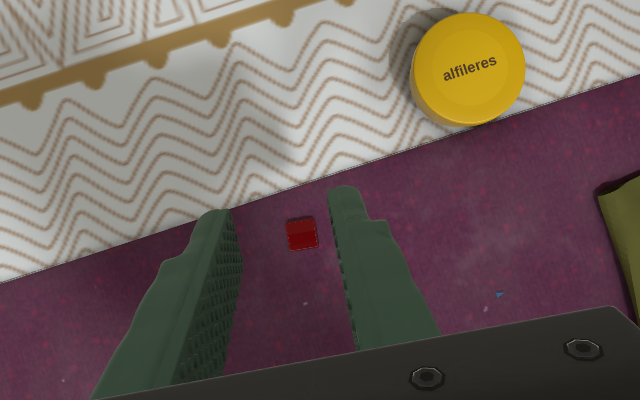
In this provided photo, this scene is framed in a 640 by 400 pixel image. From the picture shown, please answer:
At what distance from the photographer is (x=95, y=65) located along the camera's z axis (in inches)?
10.54

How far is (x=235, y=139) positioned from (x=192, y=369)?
17.6cm

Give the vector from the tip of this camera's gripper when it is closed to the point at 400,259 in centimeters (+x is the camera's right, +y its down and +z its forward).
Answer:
(3.2, 0.4, -6.4)

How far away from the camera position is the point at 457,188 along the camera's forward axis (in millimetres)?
263

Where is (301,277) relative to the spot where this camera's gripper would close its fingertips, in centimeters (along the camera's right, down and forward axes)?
(0.3, 3.0, 7.8)

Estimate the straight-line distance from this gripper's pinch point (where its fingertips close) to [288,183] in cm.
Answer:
8.4

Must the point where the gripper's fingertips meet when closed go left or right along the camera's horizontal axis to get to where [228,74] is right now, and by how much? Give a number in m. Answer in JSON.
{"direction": "left", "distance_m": 0.035}

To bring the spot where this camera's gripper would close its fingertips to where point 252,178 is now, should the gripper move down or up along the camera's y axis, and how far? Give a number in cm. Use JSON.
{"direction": "up", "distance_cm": 2.2}

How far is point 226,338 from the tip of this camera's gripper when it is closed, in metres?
0.055

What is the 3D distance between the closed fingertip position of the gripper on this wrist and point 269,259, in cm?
8.2

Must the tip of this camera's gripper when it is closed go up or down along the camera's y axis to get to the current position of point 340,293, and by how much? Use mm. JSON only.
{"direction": "down", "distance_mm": 38}

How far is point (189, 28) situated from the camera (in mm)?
267

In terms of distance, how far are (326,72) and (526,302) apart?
0.159 meters

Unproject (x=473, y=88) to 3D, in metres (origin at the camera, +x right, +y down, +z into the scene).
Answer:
(0.073, -0.053, 0.241)

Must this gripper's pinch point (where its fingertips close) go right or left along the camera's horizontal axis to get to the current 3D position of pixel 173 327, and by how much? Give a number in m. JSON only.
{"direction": "left", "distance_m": 0.019}

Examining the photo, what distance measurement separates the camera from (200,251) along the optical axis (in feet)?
0.478

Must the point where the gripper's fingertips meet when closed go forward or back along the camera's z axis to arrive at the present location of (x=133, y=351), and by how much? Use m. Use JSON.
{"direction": "back", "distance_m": 0.081}

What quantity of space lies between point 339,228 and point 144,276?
0.513 feet

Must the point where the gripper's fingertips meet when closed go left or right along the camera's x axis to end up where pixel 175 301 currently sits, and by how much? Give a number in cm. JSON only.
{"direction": "left", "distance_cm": 2.1}

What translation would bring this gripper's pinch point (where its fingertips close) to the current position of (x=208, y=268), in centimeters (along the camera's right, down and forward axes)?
(-1.7, 0.8, -4.8)
